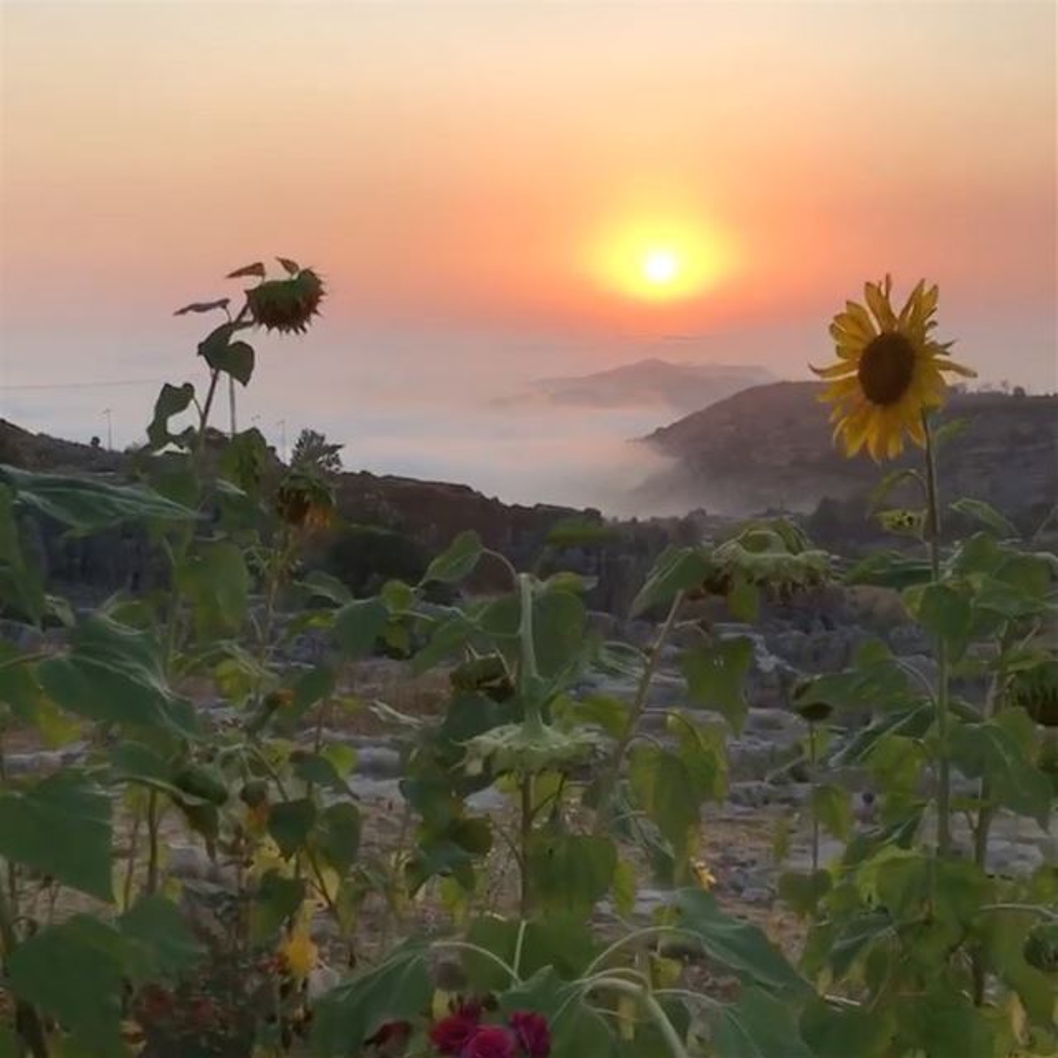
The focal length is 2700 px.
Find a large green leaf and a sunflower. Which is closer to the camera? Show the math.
Large green leaf: at (114, 678), depth ≈ 270.3 cm
Sunflower: at (886, 371), depth ≈ 344.8 cm
Compare the depths: 270.3 < 344.8
Closer: large green leaf
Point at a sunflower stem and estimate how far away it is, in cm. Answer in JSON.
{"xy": [943, 645], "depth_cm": 315.8}
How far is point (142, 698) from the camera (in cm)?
270.1
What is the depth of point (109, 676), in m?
2.70
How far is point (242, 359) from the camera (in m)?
3.49
